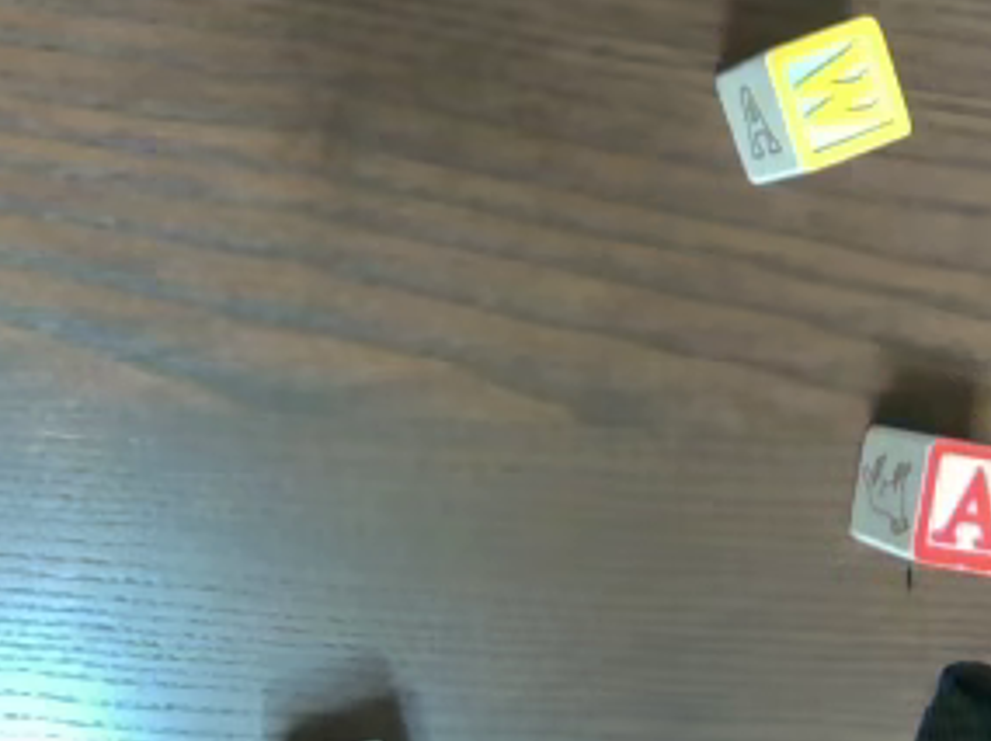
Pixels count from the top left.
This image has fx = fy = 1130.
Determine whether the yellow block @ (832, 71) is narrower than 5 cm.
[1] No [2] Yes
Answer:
[2] Yes
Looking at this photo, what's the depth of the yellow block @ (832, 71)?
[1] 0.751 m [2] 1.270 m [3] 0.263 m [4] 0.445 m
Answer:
[3] 0.263 m
